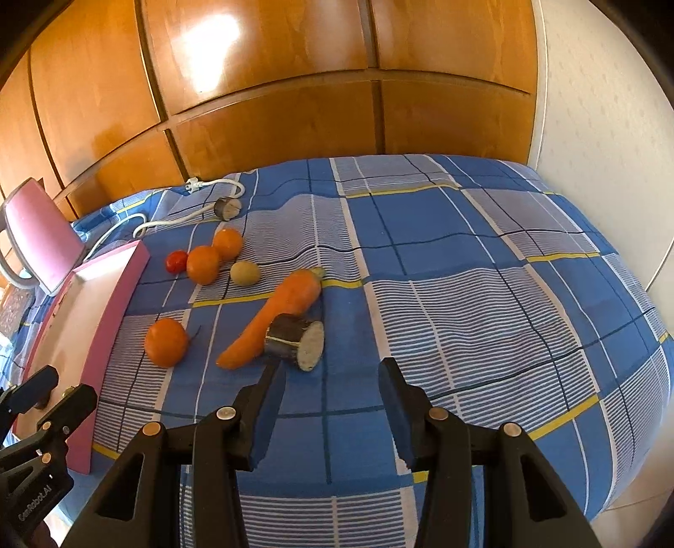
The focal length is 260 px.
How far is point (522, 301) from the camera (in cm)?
18.0
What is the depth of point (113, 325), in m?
0.204
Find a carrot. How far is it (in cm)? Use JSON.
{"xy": [295, 294], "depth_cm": 18.8}
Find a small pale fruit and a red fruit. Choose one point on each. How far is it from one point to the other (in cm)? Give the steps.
Small pale fruit: pixel (244, 272), depth ≈ 22.4 cm
Red fruit: pixel (176, 261), depth ≈ 25.4 cm
Gap across the image ≈ 9.8 cm
Depth gap = 25.4 - 22.4 = 3.0 cm
Distance = √(gap across the image² + depth gap²) = √(9.8² + 3.0²) = 10.2 cm
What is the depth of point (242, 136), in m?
0.387
